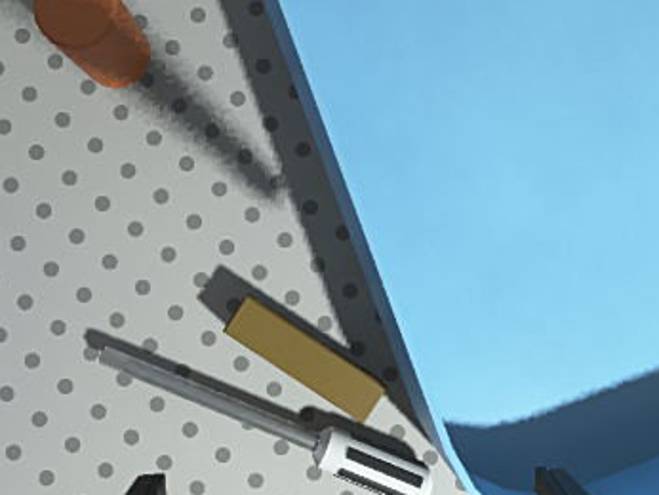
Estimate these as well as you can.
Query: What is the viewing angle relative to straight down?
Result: 3°
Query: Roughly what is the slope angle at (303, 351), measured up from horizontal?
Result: 1°
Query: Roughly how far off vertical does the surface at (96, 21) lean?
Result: 89°
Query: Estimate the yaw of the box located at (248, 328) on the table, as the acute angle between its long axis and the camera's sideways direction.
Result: 33°
